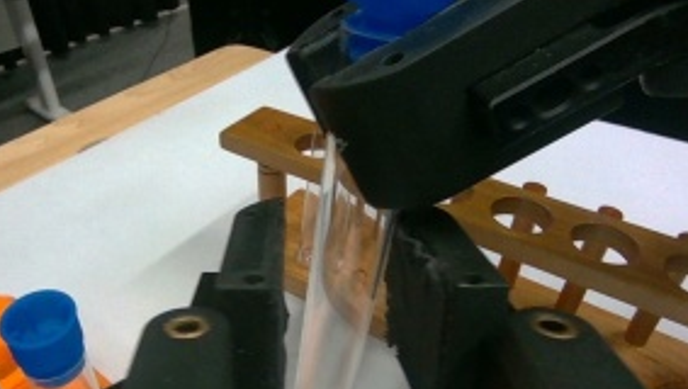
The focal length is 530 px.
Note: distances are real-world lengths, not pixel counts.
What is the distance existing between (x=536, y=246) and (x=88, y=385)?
149mm

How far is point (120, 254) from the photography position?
0.296m

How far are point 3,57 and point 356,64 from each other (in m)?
2.291

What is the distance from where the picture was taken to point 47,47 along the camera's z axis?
2014 mm

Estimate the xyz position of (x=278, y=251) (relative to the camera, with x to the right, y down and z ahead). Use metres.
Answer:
(-0.011, 0.010, 0.087)

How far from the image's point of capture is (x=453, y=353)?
0.072 metres

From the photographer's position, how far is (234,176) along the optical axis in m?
0.367

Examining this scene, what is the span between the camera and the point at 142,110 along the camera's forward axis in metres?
0.482

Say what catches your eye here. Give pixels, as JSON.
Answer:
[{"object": "wooden rack", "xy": [613, 251]}, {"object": "clear test tube", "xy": [334, 300]}]

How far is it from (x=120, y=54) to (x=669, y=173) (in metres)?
2.129

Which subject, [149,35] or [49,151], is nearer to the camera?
[49,151]

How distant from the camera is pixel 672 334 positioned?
0.909 feet

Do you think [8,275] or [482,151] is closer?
[482,151]

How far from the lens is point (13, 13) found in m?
1.434

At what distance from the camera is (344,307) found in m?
0.089

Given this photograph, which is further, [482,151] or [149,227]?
[149,227]

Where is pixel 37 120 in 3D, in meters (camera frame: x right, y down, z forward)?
(-1.009, -0.247, 1.652)

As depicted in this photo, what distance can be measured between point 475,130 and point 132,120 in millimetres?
456
